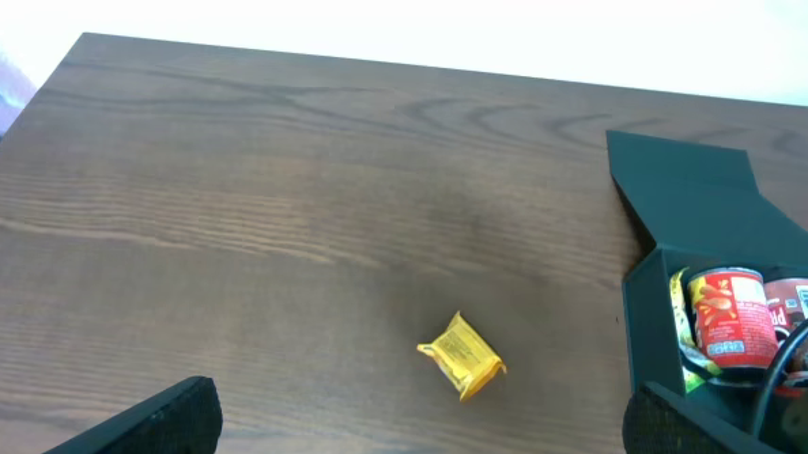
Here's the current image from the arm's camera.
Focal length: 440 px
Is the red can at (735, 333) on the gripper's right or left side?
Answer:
Going by the photo, right.
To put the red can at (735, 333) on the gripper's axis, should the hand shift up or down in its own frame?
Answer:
Move the gripper down.
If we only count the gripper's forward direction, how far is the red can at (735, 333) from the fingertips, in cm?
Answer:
About 26.2 cm.
